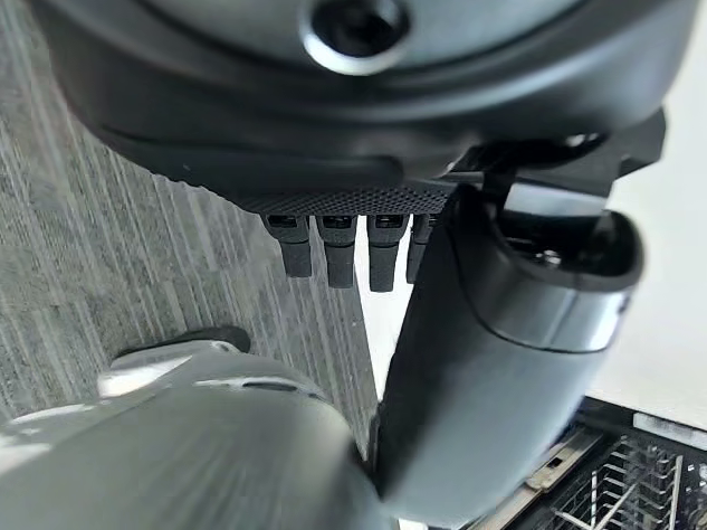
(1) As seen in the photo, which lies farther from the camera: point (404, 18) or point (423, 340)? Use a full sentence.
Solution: Given point (404, 18) and point (423, 340), the farther one from the lens is point (423, 340).
